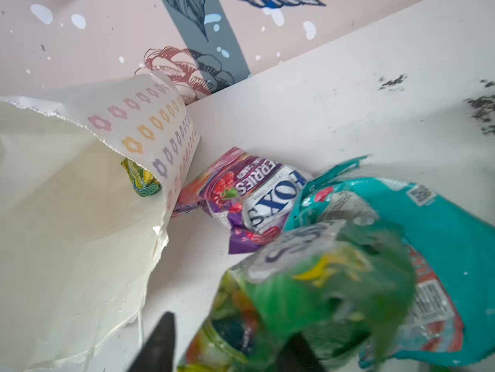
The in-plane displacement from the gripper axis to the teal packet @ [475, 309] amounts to 5.2 in to the right and 1.0 in down.
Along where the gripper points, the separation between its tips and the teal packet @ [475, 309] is 1.1 in.
